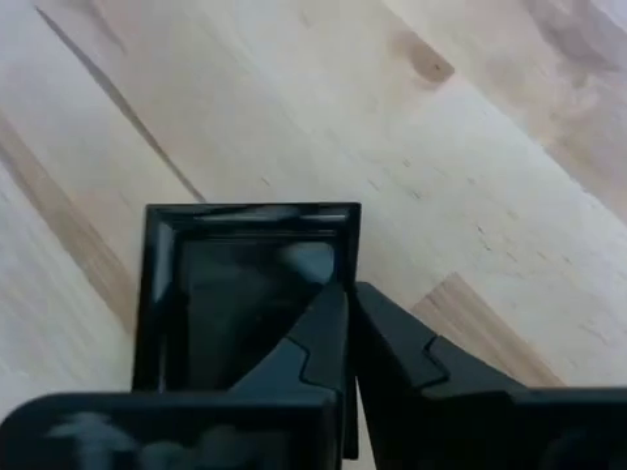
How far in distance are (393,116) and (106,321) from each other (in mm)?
111

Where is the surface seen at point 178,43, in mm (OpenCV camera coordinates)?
(-46, -66, 144)

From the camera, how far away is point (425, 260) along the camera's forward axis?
12.4cm

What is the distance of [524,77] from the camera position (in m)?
0.127

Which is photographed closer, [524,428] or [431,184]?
[524,428]

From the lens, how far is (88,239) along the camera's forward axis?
139 millimetres

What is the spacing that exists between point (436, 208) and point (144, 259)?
0.290 feet

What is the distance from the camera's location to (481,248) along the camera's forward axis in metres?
0.122

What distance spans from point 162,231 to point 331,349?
0.248ft

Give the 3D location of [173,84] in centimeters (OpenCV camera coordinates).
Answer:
(-4.7, -5.1, 14.2)

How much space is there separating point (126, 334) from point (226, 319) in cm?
3.5

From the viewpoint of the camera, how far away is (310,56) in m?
0.137

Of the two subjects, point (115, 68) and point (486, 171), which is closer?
point (486, 171)

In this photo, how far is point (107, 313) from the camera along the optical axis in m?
0.135

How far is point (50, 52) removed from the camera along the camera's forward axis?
151 millimetres

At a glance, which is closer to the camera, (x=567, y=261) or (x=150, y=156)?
(x=567, y=261)

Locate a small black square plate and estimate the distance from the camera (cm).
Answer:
(247, 280), 12.5 cm

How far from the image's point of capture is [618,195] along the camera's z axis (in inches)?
4.69
